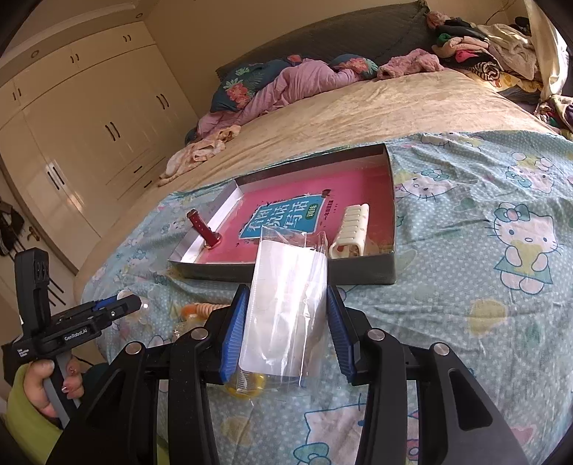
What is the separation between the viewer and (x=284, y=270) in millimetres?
117

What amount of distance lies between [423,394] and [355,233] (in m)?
0.142

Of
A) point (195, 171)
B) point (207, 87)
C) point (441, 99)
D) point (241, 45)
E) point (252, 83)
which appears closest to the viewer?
point (441, 99)

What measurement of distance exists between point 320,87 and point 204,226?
131.6cm

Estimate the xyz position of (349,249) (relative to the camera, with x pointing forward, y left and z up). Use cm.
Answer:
(17.6, -5.0, -1.4)

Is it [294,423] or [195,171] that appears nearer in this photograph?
[294,423]

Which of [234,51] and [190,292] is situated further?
[234,51]

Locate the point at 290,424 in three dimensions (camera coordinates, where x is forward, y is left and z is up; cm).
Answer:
(12.8, -0.3, -14.8)

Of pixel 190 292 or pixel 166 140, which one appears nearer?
pixel 190 292

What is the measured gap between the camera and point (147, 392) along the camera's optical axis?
0.051 metres

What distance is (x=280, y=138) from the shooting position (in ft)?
2.276

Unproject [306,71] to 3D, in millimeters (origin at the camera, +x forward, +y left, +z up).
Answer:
(1180, -126, 1033)

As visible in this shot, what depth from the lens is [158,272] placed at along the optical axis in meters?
0.334

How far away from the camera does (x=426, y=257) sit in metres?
0.179

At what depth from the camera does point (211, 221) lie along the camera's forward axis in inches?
15.26

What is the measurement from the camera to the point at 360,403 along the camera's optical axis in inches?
4.84

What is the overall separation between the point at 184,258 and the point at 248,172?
29.6cm

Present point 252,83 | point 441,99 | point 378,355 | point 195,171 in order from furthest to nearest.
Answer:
point 252,83 → point 195,171 → point 441,99 → point 378,355

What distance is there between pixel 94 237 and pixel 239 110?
68.54 inches

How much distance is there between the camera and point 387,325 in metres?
0.155

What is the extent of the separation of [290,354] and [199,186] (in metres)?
0.672

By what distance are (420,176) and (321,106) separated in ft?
2.595

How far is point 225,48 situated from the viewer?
1.812m
